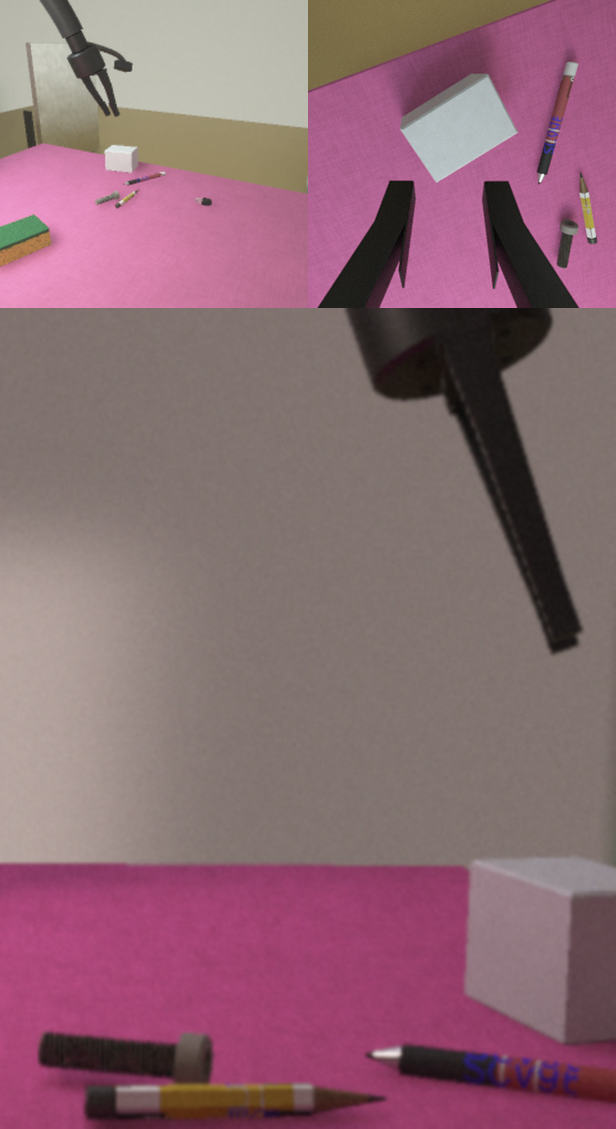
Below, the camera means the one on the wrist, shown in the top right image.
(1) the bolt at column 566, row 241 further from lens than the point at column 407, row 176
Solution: Yes.
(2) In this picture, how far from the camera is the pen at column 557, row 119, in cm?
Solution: 27 cm.
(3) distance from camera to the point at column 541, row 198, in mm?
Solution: 304 mm.
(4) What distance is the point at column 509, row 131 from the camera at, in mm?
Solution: 213 mm.
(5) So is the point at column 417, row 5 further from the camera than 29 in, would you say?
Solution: Yes.
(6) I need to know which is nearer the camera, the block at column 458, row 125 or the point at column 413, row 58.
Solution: The block at column 458, row 125.
